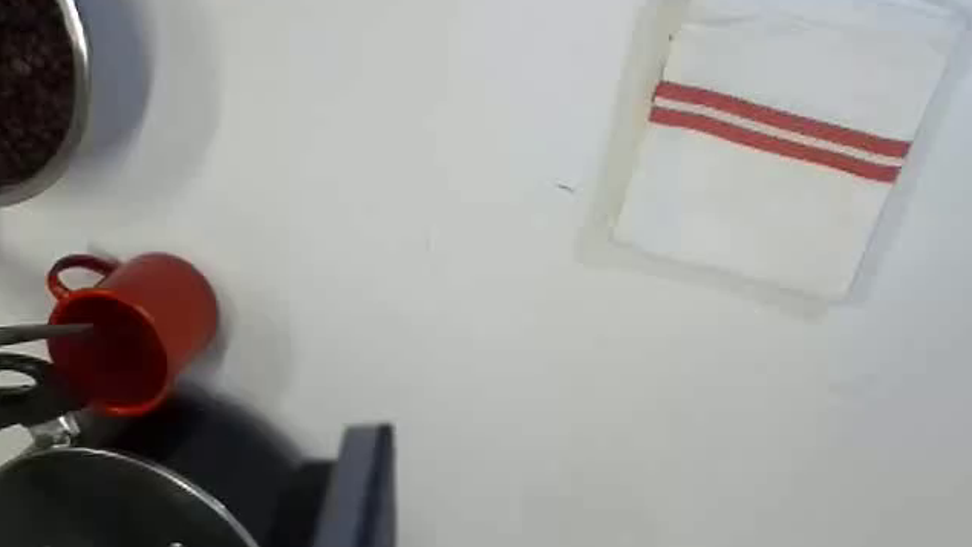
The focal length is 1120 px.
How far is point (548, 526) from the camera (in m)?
0.80
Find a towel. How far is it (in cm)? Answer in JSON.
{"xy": [808, 48], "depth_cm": 62.1}
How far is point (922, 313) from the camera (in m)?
0.67
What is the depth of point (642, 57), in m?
0.65
